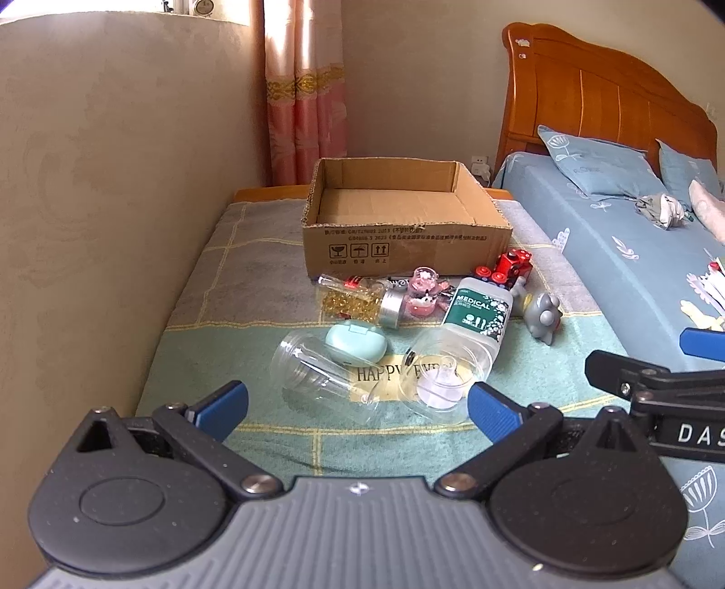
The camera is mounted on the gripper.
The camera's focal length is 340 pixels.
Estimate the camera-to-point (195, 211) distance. 44.5 cm
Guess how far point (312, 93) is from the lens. 68.7 cm
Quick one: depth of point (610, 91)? 103.1 cm
